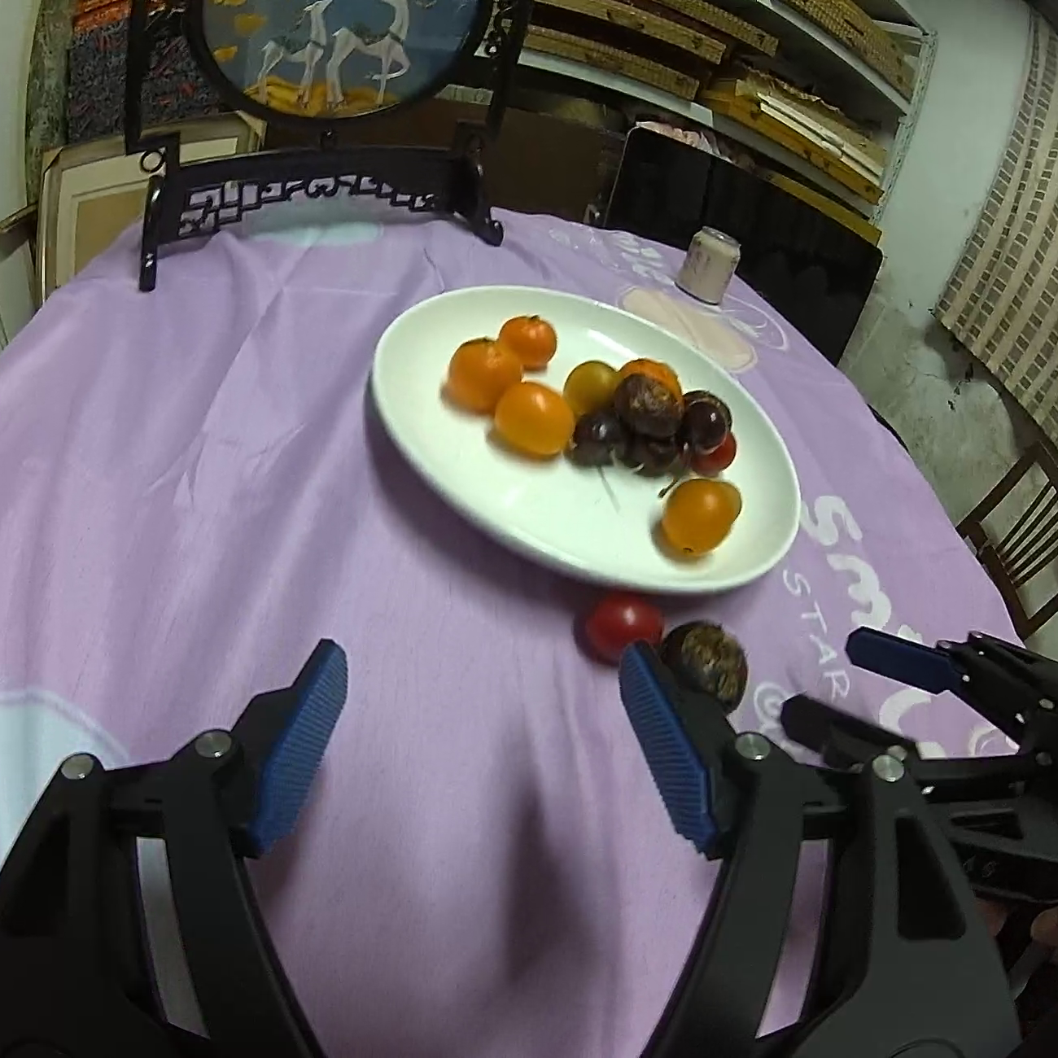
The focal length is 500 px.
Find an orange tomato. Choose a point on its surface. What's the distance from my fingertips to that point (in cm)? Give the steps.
Where the fingertips would meet: at (479, 646), depth ~ 13.1 cm
Orange tomato: at (483, 369), depth ~ 25.2 cm
Forward = object depth - fingertip depth = 25.2 - 13.1 = 12.1 cm
Right of the fingertips ~ 0.2 cm
Down from the fingertips ~ -11.1 cm
Straight-line distance = sqrt(forward**2 + right**2 + down**2) = sqrt(12.1**2 + 0.2**2 + (-11.1)**2) = 16.4 cm
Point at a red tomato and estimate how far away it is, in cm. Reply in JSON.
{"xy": [618, 622], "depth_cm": 18.4}
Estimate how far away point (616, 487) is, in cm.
25.8
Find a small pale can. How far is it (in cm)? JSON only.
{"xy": [709, 266], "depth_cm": 50.9}
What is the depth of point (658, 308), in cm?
47.2
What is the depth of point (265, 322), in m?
0.30
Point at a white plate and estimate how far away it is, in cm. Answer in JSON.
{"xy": [587, 523], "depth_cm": 23.6}
